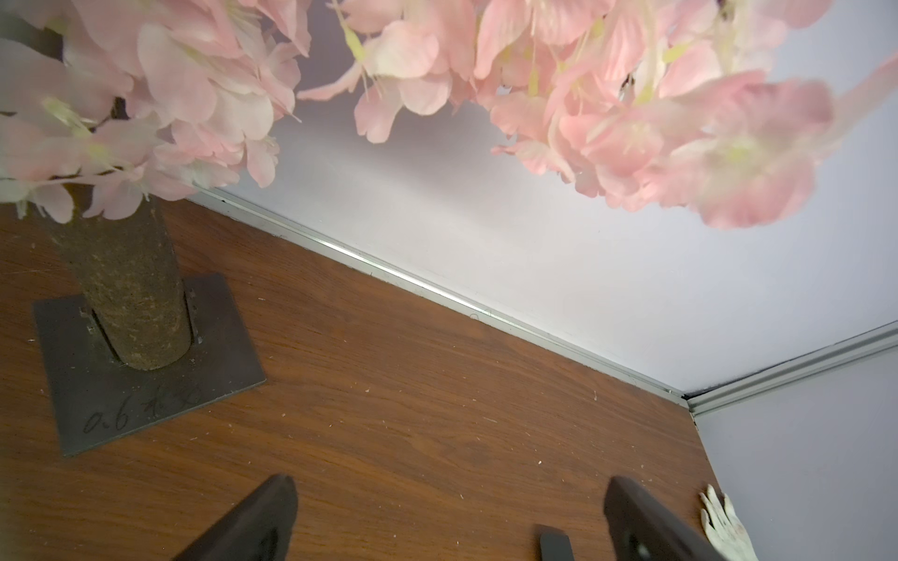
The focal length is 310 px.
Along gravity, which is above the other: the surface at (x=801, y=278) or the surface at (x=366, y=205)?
the surface at (x=801, y=278)
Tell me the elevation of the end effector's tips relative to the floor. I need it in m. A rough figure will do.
0.27 meters
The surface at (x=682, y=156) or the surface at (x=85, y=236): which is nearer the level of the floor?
the surface at (x=85, y=236)
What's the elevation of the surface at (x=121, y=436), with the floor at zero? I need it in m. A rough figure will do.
0.00 meters
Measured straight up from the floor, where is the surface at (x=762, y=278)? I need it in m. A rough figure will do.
0.26 meters
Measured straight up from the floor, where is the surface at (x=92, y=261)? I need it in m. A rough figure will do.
0.16 meters
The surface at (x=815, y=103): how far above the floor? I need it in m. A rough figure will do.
0.37 meters
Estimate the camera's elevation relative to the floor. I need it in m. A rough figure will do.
0.36 meters
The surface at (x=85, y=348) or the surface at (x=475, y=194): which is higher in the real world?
the surface at (x=475, y=194)
